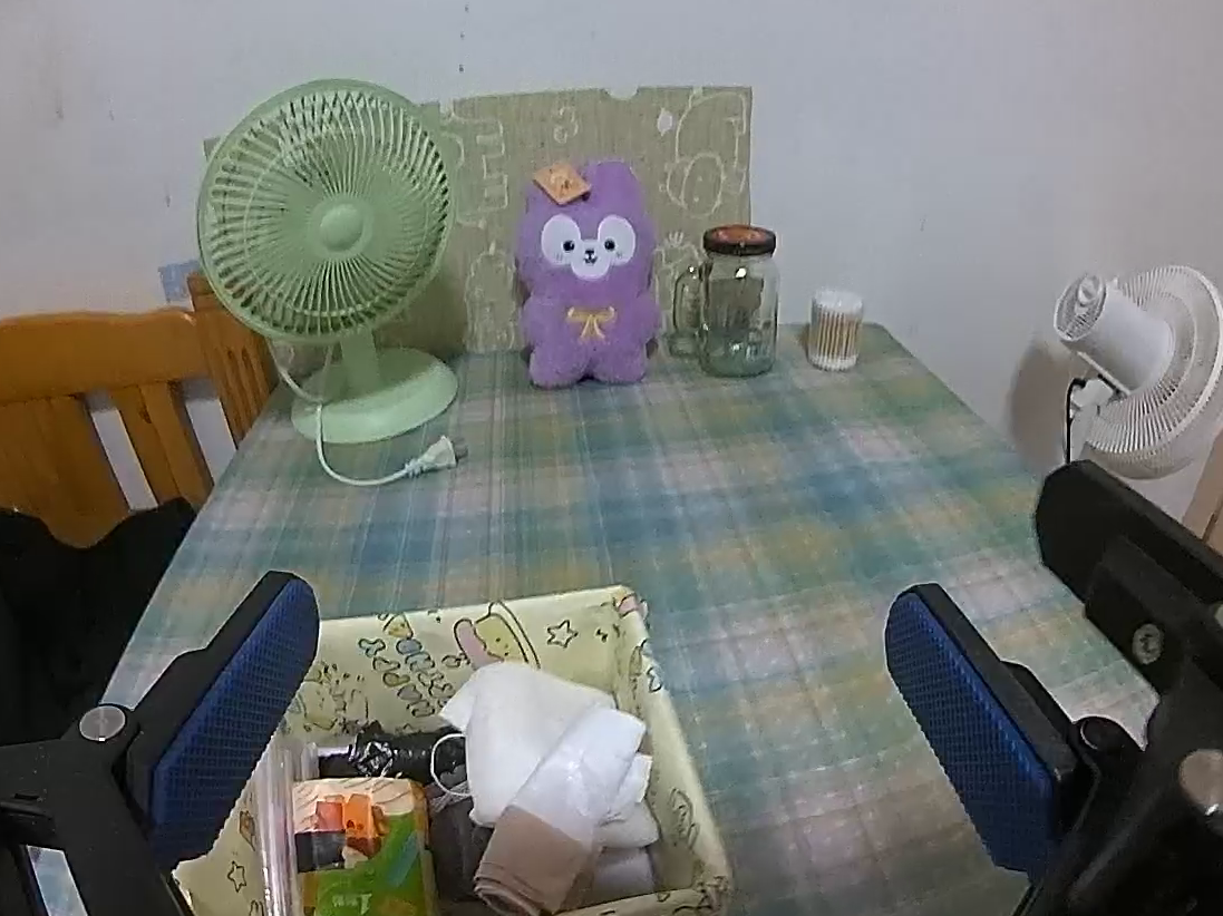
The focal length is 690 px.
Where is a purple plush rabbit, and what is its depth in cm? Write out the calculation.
Position in the image: (580, 254)
Endpoints: (582, 198), (593, 377)
Size in pixels = √((593 − 582)² + (377 − 198)²) = 179 px
Actual size ≈ 17.8 cm
Depth = focal length × actual size / size in pixels = 690 × 17.8 / 179 = 68.6 cm
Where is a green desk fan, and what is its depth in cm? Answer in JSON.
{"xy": [326, 198], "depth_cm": 47.5}
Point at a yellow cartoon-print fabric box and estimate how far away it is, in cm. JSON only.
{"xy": [395, 672], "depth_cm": 28.4}
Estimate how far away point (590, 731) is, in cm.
23.1
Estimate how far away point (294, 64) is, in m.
0.61
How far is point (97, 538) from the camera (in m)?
0.79
